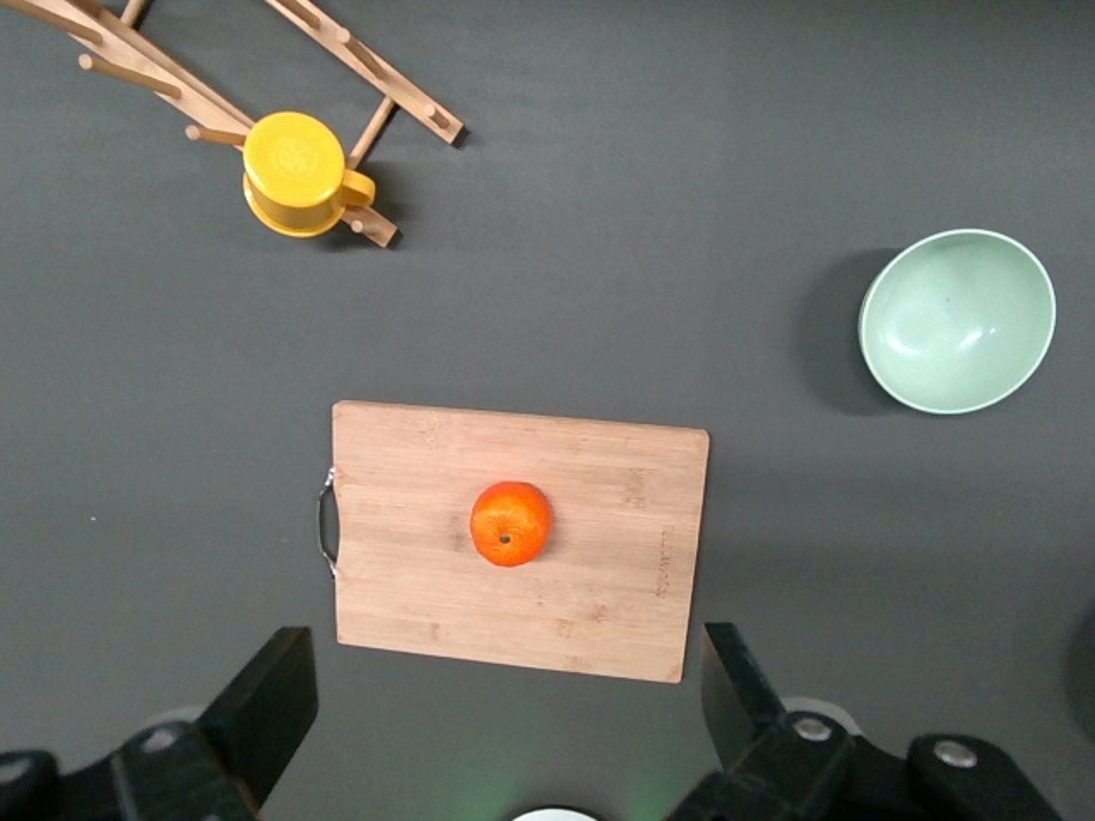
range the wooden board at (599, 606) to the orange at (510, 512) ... 5 in
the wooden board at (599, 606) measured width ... 13 in
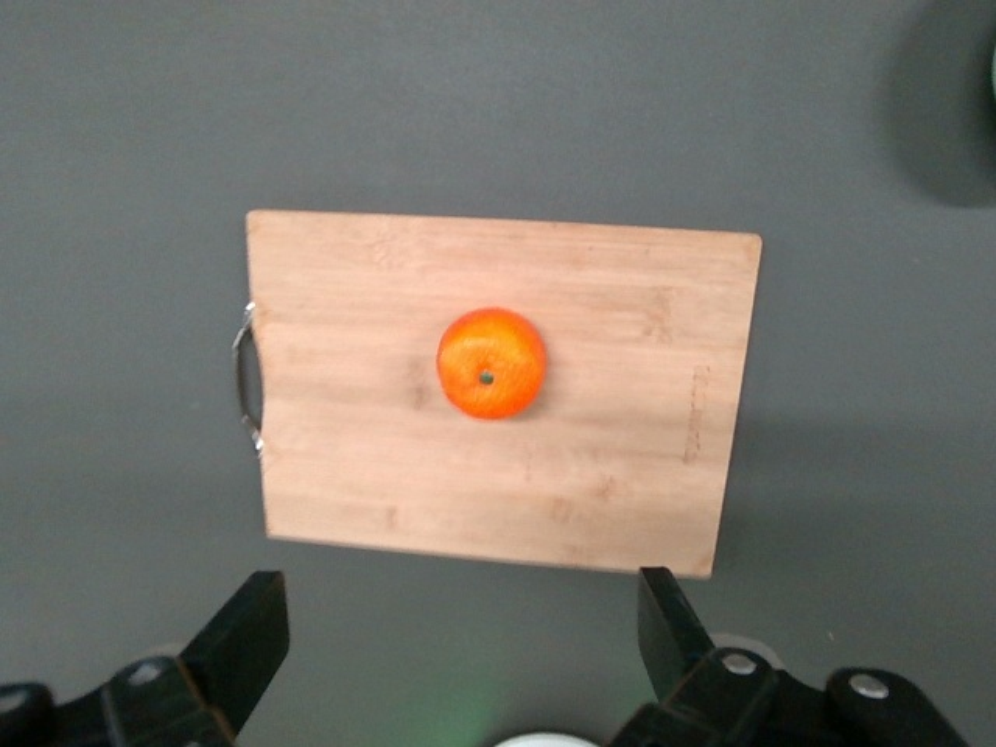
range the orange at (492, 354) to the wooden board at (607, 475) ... 5 in
